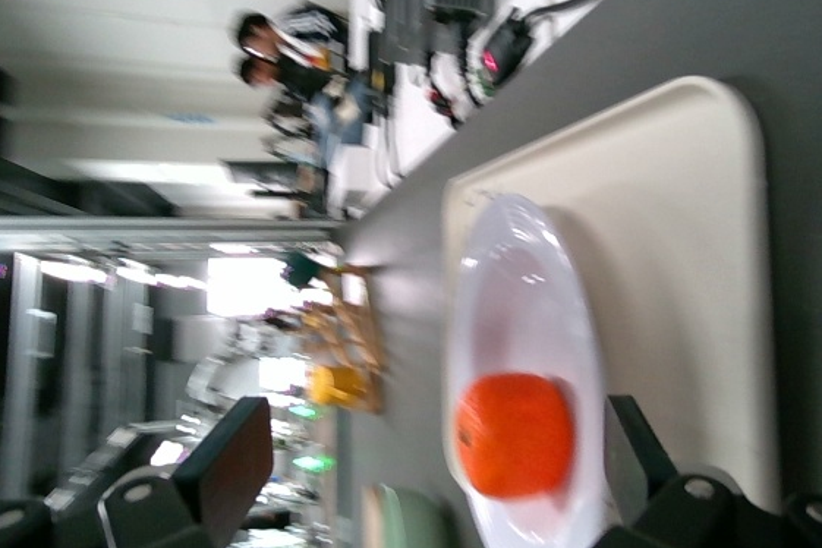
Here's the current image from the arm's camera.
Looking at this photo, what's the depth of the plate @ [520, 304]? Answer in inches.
15.3 inches
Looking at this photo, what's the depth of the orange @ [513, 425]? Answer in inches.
11.9 inches
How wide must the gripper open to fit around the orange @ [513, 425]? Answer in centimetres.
6.6 centimetres
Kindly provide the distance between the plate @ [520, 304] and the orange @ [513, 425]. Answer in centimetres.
10.2 centimetres
